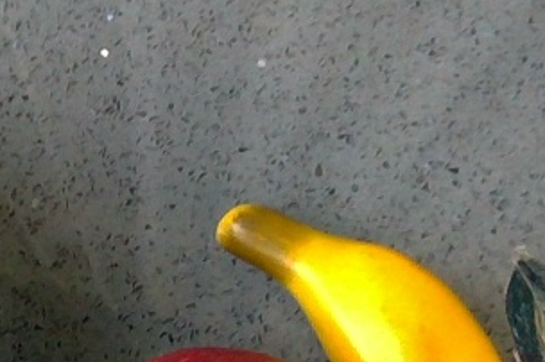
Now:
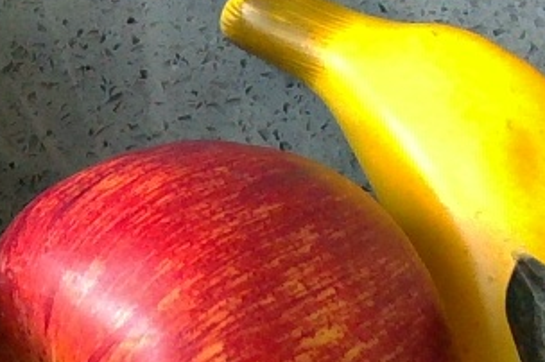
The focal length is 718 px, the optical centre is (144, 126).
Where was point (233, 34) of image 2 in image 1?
[226, 245]
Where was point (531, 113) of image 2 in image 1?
[439, 317]
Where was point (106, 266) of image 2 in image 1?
out of view
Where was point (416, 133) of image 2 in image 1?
[360, 330]
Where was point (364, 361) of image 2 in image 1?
out of view
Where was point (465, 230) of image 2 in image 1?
out of view
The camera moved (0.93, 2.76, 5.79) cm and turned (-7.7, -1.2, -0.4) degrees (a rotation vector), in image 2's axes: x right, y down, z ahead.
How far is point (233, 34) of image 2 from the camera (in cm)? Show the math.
Same point in image 1: (226, 245)
Lens distortion: small
Corrected for the turn = (226, 245) rotated by (7.7, 1.2, 0.4) degrees = (240, 148)
Disparity in y = 148 - 34 = 114 px
Pixels from centre = 148 - 126 = 22 px
Depth = (focal length · move down - pixels from centre · move ahead) / disparity = (718 · 2.76 - 22 · 5.79) / 114 = (1981.68 - 127.38) / 114 = 1854.3 / 114 = 16.3 cm
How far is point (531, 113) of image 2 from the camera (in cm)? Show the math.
Same point in image 1: (439, 317)
Lens distortion: small
Corrected for the turn = (439, 317) rotated by (7.7, 1.2, 0.4) degrees = (448, 220)
Disparity in y = 220 - 113 = 107 px
Pixels from centre = 220 - 126 = 94 px
Depth = (focal length · move down - pixels from centre · move ahead) / disparity = (718 · 2.76 - 94 · 5.79) / 107 = (1981.68 - 544.26) / 107 = 1437.42 / 107 = 13.4 cm
